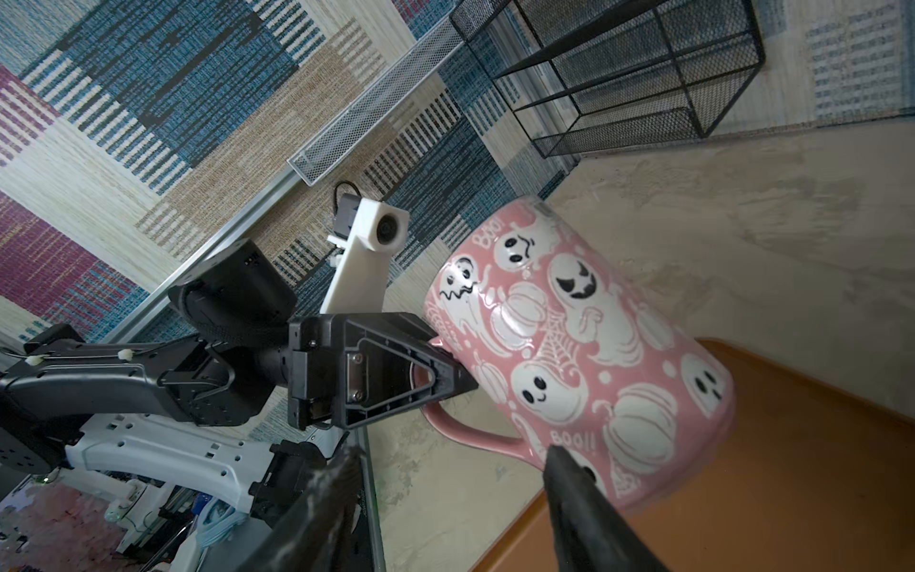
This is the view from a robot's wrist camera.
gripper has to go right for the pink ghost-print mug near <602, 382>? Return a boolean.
True

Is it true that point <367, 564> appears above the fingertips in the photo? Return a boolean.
False

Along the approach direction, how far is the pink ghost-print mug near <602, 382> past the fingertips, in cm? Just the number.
2.8

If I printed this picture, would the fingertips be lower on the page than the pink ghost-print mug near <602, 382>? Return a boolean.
True

